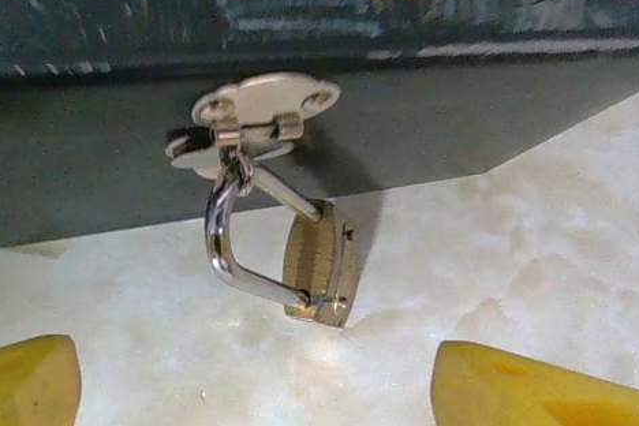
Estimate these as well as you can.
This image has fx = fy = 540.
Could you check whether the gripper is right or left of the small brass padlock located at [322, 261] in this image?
Left

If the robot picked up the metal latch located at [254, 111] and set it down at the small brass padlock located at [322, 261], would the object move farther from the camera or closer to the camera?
Farther

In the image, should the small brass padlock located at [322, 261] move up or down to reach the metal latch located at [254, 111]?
Up

